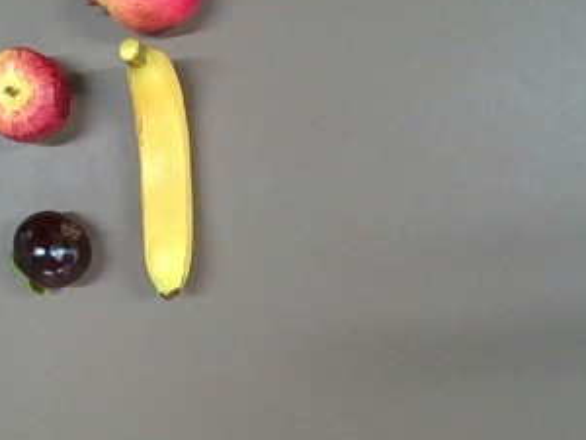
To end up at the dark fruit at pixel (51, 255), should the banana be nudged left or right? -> left
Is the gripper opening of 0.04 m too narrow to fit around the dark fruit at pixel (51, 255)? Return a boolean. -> true
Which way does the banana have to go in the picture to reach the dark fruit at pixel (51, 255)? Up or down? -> down
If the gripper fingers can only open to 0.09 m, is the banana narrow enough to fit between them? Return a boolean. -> true
